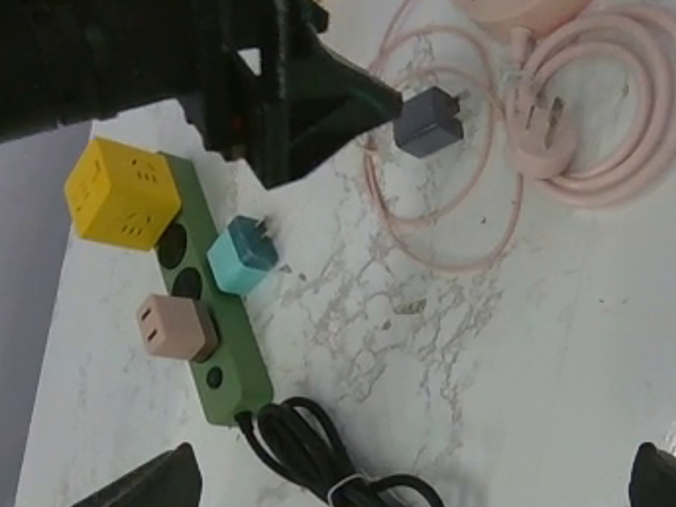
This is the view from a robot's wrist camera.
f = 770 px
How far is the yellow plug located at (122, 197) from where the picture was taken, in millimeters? 565 mm
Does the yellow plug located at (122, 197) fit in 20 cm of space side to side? yes
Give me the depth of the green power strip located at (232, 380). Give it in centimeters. 54.1 cm
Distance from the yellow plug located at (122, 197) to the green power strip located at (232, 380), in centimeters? 16.2 cm
